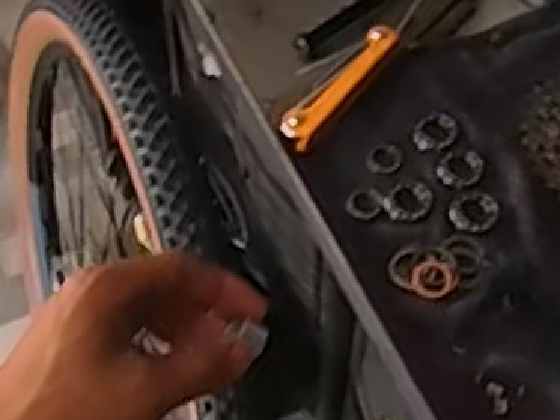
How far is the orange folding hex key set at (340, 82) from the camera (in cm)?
71.6
